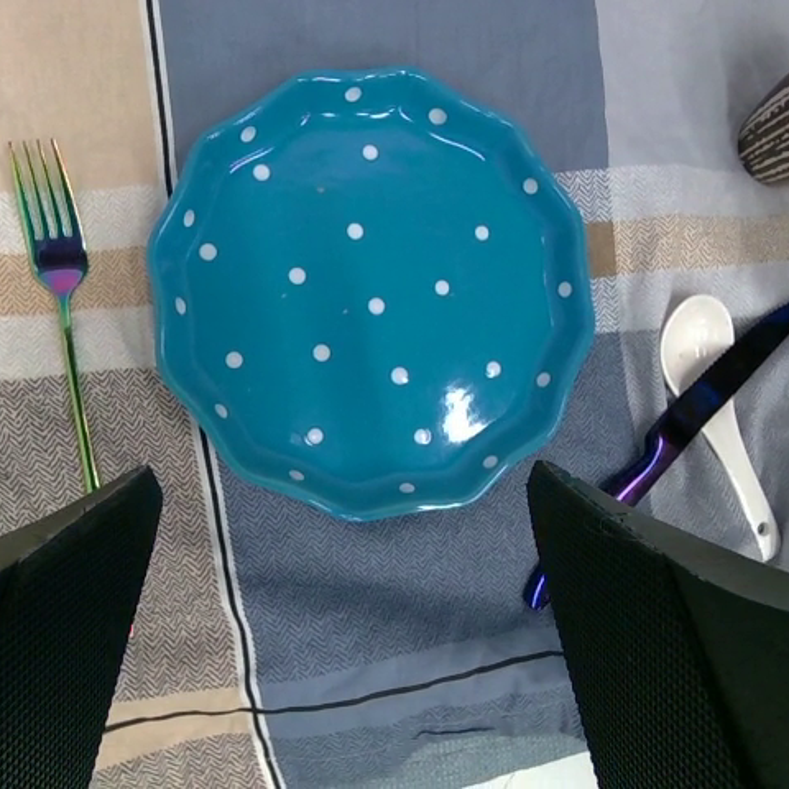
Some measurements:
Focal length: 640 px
(1) How wide must the gripper open to fit around the teal dotted plate?
Solution: approx. 19.1 cm
(2) Camera distance of the glossy blue-purple knife?
Solution: approx. 31.2 cm
(3) Estimate the camera's range to the fork.
Solution: approx. 26.6 cm
